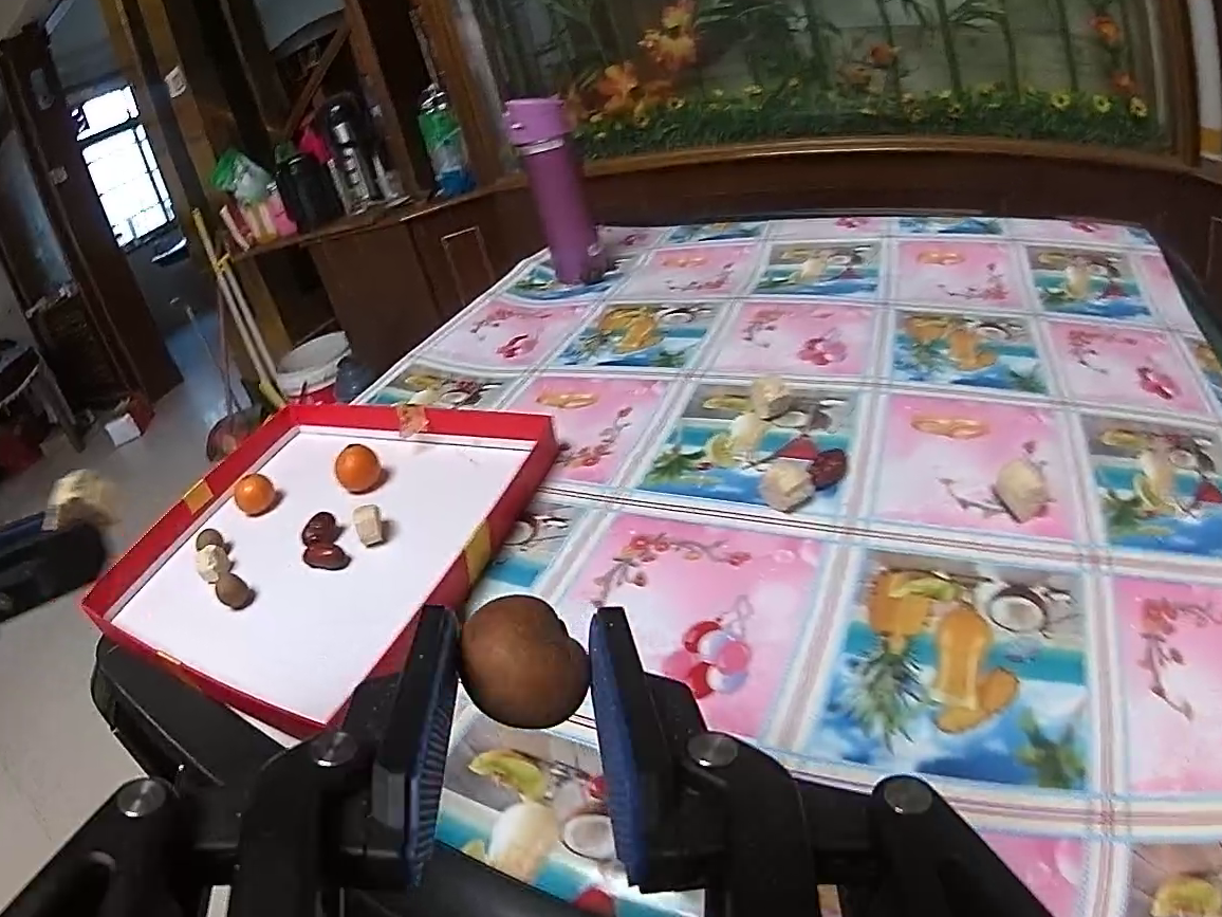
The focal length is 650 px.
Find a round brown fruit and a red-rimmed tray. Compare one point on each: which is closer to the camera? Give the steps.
Round brown fruit: at (520, 664), depth ≈ 11.0 cm
Red-rimmed tray: at (285, 659), depth ≈ 33.3 cm
Depths: 11.0 < 33.3
Closer to the camera: round brown fruit
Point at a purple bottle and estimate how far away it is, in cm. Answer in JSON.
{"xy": [538, 125], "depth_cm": 63.4}
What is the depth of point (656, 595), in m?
0.317
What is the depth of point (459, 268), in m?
1.720
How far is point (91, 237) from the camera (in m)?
2.991
